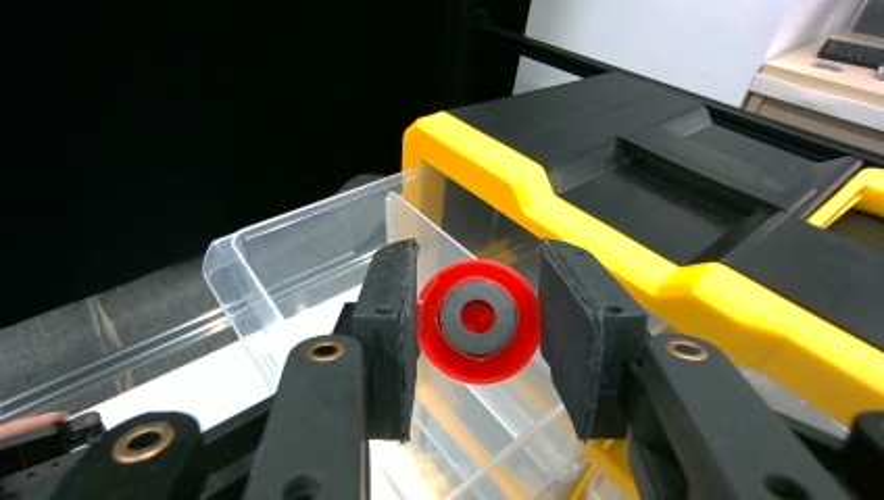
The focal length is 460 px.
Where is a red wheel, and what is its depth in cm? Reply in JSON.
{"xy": [476, 305], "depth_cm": 11.1}
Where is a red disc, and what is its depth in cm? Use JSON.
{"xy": [474, 369], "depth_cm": 10.9}
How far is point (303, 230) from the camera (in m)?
0.181
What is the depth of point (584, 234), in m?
0.153
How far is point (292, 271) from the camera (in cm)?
18.8
